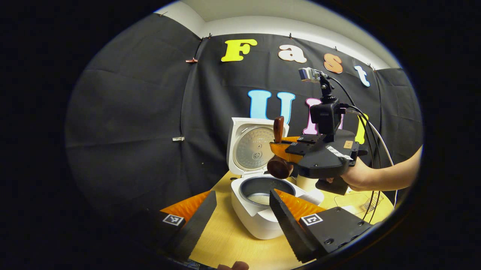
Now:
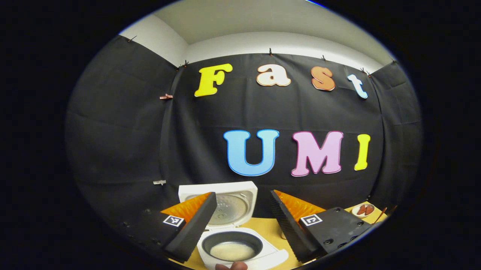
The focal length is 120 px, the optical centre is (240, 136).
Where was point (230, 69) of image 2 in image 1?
[255, 43]
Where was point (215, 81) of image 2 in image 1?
[241, 51]
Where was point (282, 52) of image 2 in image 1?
[300, 37]
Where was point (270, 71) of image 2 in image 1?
[290, 50]
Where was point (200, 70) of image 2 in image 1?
[226, 42]
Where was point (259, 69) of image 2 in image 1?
[280, 47]
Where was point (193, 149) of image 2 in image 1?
[218, 106]
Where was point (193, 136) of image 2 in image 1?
[218, 94]
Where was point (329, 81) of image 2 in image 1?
[338, 66]
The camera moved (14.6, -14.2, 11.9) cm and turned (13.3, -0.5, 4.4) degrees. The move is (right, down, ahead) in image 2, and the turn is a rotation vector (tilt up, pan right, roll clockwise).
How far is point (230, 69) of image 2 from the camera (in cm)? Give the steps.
Match in image 1: (255, 43)
Lens distortion: too large to triangulate
Depth ~ 79.4 cm
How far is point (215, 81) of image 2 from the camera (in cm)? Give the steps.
Match in image 1: (241, 51)
Lens distortion: too large to triangulate
Depth ~ 80.3 cm
